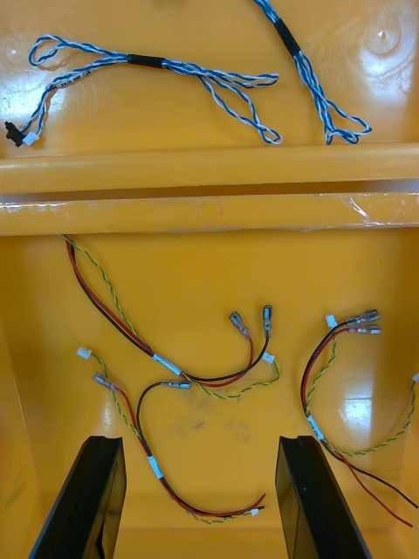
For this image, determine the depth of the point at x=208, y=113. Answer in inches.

7.9

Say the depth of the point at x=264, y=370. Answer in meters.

0.251

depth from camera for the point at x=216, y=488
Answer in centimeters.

28.4

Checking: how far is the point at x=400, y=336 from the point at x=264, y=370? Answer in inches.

3.9

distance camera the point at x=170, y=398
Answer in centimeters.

25.9

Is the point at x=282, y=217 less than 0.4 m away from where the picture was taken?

yes

